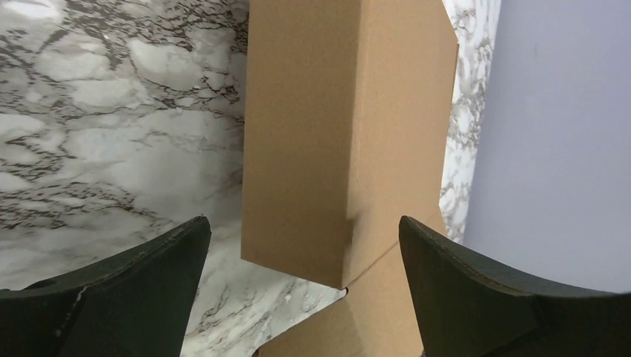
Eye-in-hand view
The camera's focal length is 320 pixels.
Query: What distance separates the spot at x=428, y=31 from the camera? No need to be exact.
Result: The depth is 231 mm.
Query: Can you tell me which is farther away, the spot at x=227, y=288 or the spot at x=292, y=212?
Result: The spot at x=227, y=288 is the farther one.
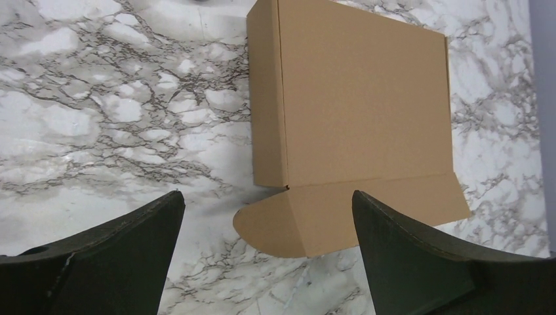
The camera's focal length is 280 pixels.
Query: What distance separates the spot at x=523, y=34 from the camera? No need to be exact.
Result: The depth is 609 mm.
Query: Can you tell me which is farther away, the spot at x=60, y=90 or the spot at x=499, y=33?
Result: The spot at x=499, y=33 is the farther one.
